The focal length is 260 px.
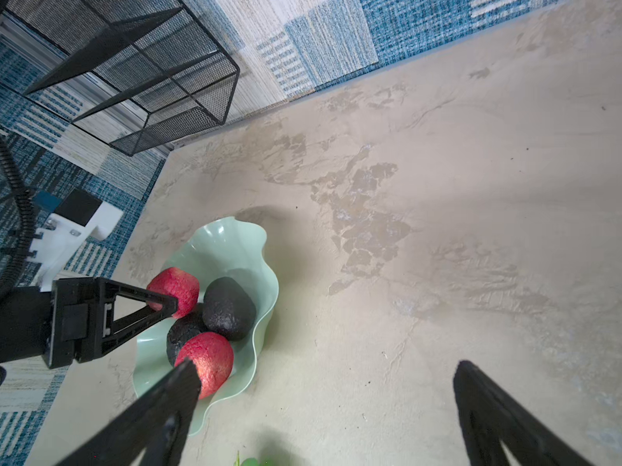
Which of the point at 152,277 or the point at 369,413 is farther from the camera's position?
the point at 152,277

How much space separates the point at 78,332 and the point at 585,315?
41.6cm

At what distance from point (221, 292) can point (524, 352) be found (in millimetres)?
305

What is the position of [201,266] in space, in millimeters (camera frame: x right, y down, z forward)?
(-160, 46, 398)

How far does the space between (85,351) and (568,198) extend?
0.45m

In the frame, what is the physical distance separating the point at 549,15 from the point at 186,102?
65.1 centimetres

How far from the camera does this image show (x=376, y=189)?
1.082 feet

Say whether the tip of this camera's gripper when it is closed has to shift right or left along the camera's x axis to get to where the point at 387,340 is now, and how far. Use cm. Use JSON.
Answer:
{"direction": "right", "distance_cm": 7.1}

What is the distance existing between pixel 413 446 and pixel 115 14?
0.72m

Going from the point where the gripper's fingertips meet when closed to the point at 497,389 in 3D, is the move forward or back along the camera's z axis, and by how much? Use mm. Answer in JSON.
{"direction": "back", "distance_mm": 20}

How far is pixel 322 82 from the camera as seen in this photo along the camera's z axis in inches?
19.84

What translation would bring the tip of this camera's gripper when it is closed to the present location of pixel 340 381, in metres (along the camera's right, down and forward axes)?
(0.026, 0.089, 0.167)

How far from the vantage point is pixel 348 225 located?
0.33 meters

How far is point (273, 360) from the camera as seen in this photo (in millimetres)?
312

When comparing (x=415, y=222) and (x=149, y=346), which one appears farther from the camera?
(x=149, y=346)

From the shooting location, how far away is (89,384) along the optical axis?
1.614ft

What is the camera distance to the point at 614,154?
0.21 meters

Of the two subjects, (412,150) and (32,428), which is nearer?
(412,150)

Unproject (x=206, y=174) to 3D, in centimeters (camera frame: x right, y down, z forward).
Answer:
(-22.5, -11.9, 58.3)

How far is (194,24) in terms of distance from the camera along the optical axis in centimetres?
46.5

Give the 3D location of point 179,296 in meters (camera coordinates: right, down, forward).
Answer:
(-0.152, 0.069, 0.316)

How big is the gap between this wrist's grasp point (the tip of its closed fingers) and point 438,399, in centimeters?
17.7

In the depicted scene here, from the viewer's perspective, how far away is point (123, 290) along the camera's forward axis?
0.880 ft

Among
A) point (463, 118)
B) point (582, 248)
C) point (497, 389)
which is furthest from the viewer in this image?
point (463, 118)

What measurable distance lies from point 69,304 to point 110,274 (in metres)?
0.52

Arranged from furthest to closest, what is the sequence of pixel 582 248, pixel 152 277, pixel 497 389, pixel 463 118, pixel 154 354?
1. pixel 152 277
2. pixel 154 354
3. pixel 463 118
4. pixel 582 248
5. pixel 497 389

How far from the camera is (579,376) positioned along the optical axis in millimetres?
176
